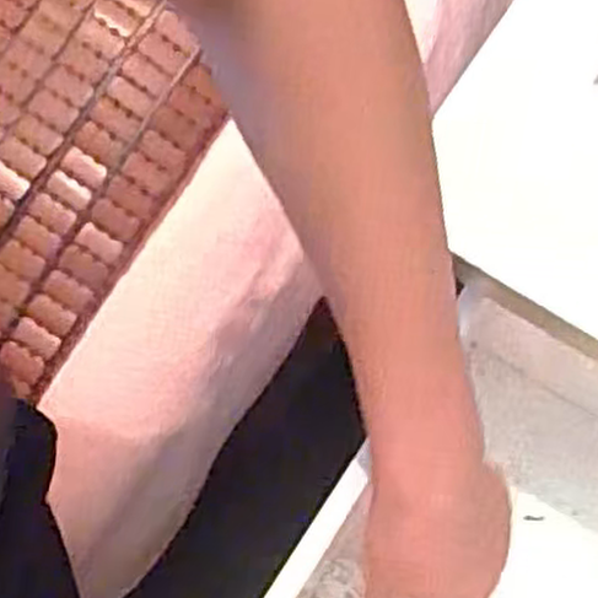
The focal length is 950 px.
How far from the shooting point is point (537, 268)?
44.7 centimetres

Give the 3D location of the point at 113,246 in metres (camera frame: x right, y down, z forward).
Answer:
(-0.107, -0.029, 0.560)

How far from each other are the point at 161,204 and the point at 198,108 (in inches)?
2.36

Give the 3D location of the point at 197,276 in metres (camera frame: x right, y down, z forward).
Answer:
(-0.061, -0.012, 0.575)

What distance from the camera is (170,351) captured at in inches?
22.68

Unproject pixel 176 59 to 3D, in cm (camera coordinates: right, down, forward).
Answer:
(-7.1, -13.7, 57.4)

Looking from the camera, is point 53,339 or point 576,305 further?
point 53,339

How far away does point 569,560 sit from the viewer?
572 millimetres

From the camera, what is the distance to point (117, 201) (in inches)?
22.04

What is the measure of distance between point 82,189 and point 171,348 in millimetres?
104

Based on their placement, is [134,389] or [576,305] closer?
[576,305]

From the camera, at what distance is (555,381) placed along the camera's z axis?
60.9cm

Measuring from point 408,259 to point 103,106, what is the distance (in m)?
0.261

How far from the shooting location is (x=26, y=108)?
22.55 inches

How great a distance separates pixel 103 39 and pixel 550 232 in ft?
0.944

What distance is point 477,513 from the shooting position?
0.404 m

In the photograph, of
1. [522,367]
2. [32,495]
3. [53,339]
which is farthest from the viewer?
[522,367]

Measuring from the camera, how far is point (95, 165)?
564 millimetres

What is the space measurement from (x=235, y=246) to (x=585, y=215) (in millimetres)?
215

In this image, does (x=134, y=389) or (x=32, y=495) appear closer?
(x=32, y=495)

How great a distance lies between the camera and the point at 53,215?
22.07 inches

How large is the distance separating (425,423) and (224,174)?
0.233m

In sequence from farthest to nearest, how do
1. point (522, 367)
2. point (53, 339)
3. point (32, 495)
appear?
point (522, 367)
point (53, 339)
point (32, 495)
